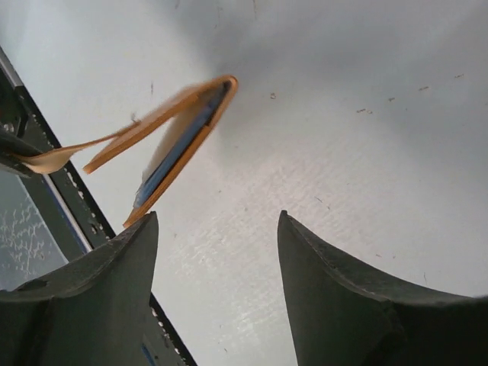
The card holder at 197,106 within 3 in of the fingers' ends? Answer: yes
